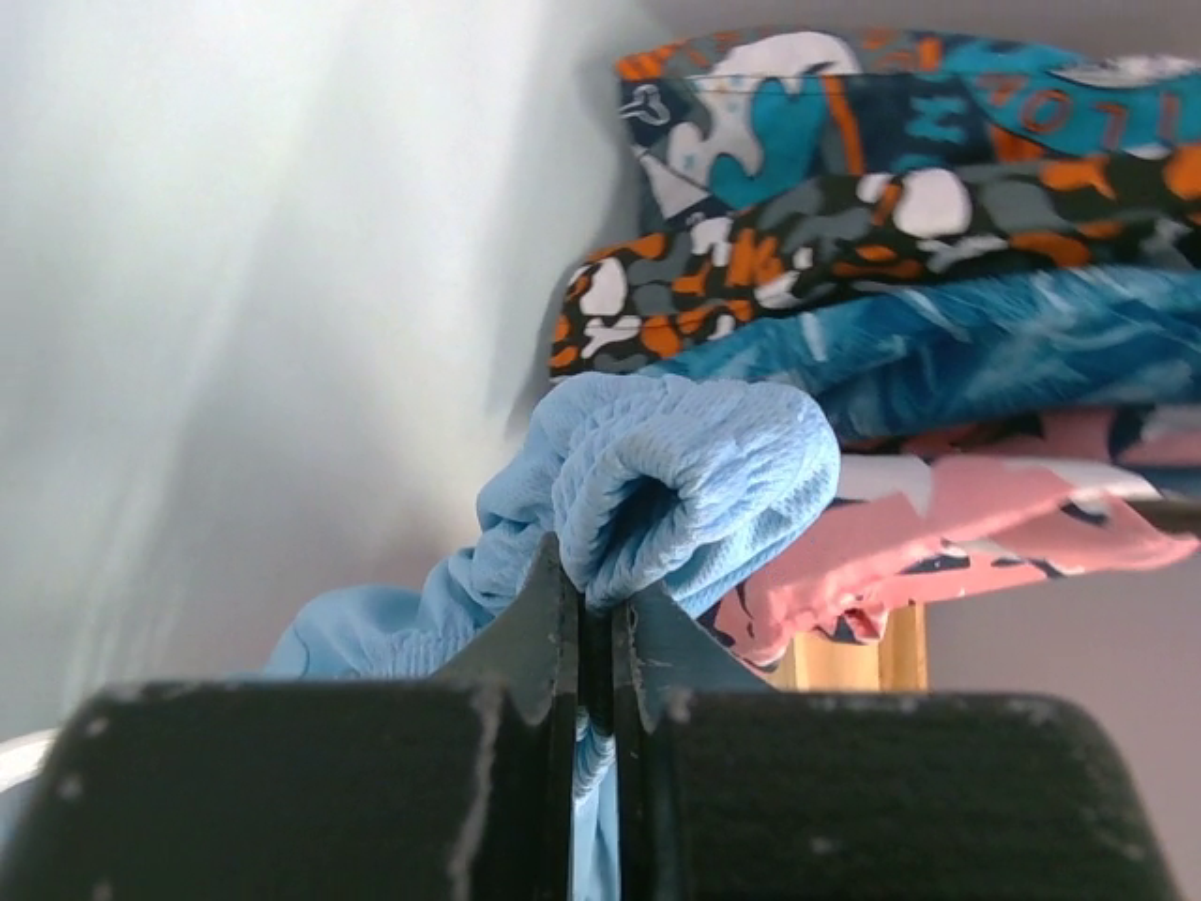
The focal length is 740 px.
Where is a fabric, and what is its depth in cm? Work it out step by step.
Pixel: (753, 111)
Endpoints: (632, 140), (1139, 56)
Size in pixels = sqrt((1139 - 632)^2 + (140 - 56)^2) = 514 px
True size ≈ 27.6 cm
Depth = focal length * true size / size in pixels = 740 * 27.6 / 514 = 39.7 cm
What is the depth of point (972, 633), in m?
0.840
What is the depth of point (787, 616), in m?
0.360
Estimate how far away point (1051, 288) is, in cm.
30.9
